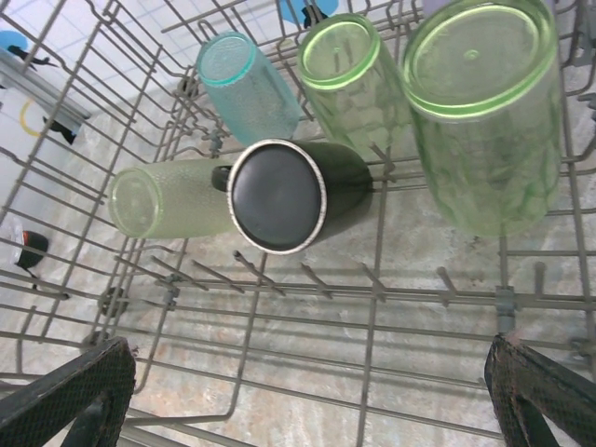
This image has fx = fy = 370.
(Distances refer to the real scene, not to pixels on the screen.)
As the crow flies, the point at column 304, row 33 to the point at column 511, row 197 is 44.4 cm.
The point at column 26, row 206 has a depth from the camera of 69.5 cm.
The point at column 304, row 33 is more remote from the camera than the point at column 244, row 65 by 23.9 cm.
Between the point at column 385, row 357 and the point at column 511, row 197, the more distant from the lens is the point at column 385, row 357.
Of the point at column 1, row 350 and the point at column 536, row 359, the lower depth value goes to the point at column 536, row 359.
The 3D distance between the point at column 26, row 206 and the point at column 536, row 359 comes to 85.0 cm.
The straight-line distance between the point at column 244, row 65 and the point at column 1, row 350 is 56.0 cm.
